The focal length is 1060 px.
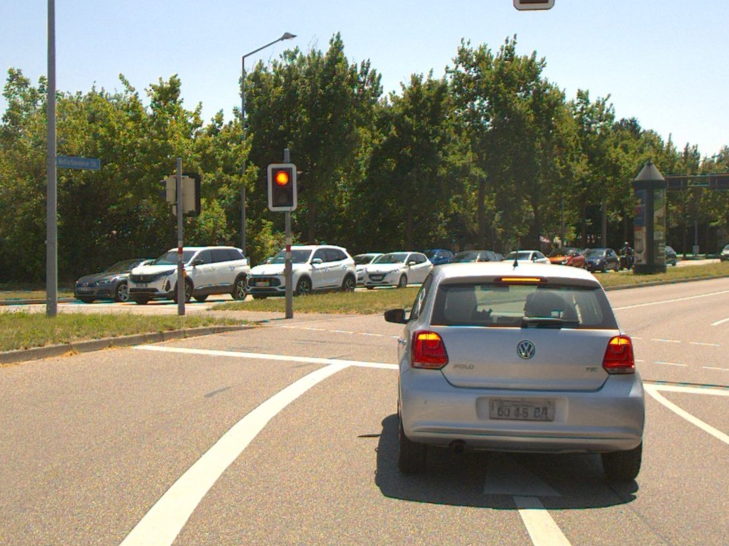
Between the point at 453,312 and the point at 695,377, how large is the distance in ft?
21.7

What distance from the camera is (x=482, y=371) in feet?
23.3

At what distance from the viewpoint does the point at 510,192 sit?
7099 cm

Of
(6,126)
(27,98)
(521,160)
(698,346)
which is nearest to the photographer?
(698,346)

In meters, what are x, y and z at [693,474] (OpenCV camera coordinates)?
(2.31, 1.36, 7.72)

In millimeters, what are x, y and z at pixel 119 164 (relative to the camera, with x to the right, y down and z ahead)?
(-9448, -3988, 40257)

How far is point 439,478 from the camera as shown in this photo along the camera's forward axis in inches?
292

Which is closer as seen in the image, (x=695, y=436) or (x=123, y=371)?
(x=695, y=436)

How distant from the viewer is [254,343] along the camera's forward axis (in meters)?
17.6

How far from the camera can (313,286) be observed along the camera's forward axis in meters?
32.2

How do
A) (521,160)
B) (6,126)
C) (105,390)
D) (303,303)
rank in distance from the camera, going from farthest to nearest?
(521,160), (6,126), (303,303), (105,390)

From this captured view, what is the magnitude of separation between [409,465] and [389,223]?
195ft

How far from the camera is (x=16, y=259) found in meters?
42.0

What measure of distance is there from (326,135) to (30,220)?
13667mm

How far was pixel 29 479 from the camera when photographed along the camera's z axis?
6992 millimetres

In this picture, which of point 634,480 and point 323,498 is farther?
point 634,480

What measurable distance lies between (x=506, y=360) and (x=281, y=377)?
627cm

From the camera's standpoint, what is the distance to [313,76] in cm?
4756

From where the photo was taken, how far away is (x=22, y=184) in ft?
129

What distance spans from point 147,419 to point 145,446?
129 cm

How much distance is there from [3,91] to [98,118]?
168 inches

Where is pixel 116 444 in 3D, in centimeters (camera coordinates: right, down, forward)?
(-200, 132, 843)

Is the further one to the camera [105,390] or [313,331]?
[313,331]
